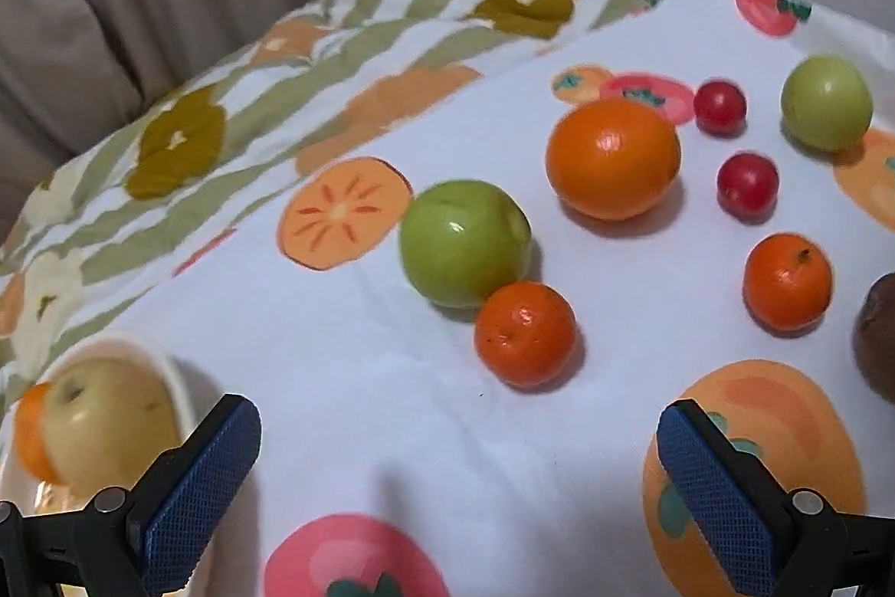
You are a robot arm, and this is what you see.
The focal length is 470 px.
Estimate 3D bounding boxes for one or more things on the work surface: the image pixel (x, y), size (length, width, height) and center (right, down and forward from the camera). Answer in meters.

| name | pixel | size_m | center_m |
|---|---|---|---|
| large orange fruit | [788, 283] | [0.037, 0.029, 0.030] | [0.129, 0.001, 0.147] |
| large orange fruit | [526, 332] | [0.032, 0.031, 0.031] | [0.029, 0.017, 0.168] |
| large orange fruit | [614, 159] | [0.056, 0.041, 0.047] | [0.072, -0.051, 0.190] |
| small red fruit | [748, 182] | [0.029, 0.025, 0.024] | [0.137, -0.047, 0.180] |

